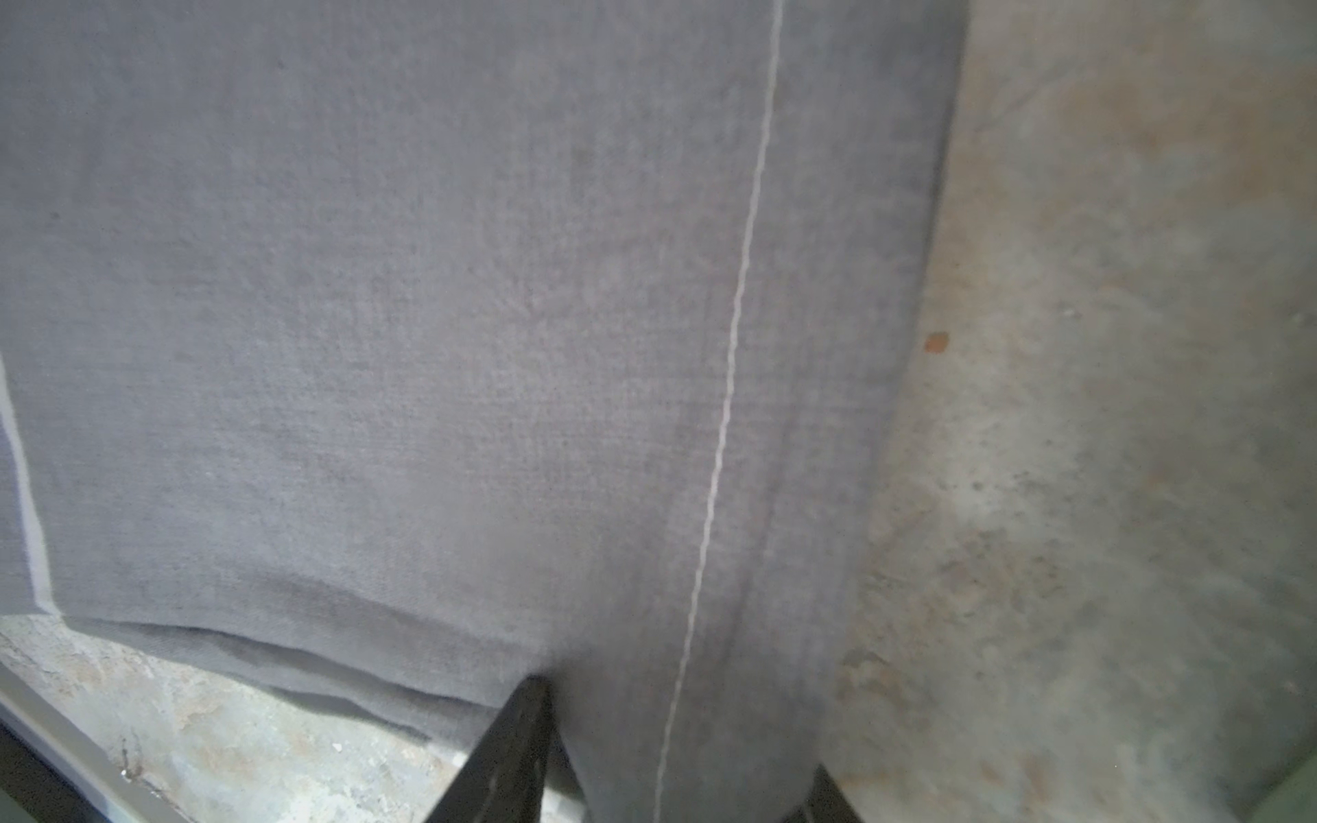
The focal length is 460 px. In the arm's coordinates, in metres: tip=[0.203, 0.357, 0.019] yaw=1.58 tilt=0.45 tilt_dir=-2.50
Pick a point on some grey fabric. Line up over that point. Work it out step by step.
Grey fabric: pixel (426, 320)
Where the gripper would land: (657, 662)
Error right in the image ≈ -0.035 m
Error up in the image ≈ 0.068 m
Image right, in the arm's axes = (cos(yaw), sin(yaw)) = (cos(1.58), sin(1.58)) = (-0.009, 1.000)
Image up, in the arm's axes = (-sin(yaw), cos(yaw)) = (-1.000, -0.009)
Move = error right · image right + error up · image up = -0.035 · (-0.009, 1.000) + 0.068 · (-1.000, -0.009) = (-0.068, -0.036) m
Goal = tip + move = (0.203, 0.357) + (-0.068, -0.036) = (0.135, 0.321) m
Length of the move = √((-0.068)² + (-0.036)²) = 0.077 m
Already lined up (within 0.02 m)? 0.077 ≥ 0.02, so no
